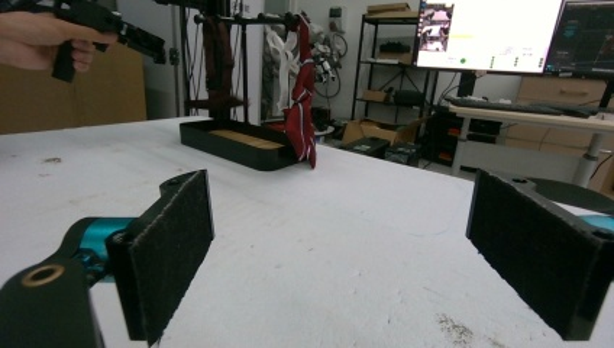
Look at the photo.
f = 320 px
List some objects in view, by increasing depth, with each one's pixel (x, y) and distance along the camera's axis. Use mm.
1. white desk: [351, 250]; 243 mm
2. black tray: [197, 135]; 462 mm
3. black keyboard: [578, 110]; 1303 mm
4. computer monitor: [582, 41]; 1405 mm
5. black keyboard: [459, 102]; 1411 mm
6. computer monitor: [509, 36]; 1464 mm
7. white desk: [564, 168]; 1573 mm
8. cardboard box: [113, 89]; 1803 mm
9. cardboard box: [354, 131]; 2806 mm
10. black metal shelf: [367, 19]; 2898 mm
11. cardboard box: [368, 94]; 3137 mm

